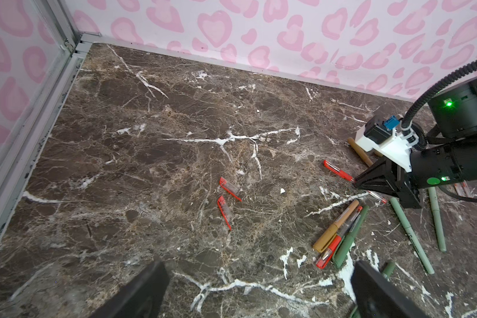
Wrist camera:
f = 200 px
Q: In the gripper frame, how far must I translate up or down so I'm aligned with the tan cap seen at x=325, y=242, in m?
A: Move 0.174 metres down.
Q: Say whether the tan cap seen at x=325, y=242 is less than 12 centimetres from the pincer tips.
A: No.
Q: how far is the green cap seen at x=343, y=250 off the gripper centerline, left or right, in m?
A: From here, 0.148 metres right.
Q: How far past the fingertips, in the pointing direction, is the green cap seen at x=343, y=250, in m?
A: About 0.166 metres along the axis.
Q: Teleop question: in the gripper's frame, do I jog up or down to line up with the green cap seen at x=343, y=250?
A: Go down.
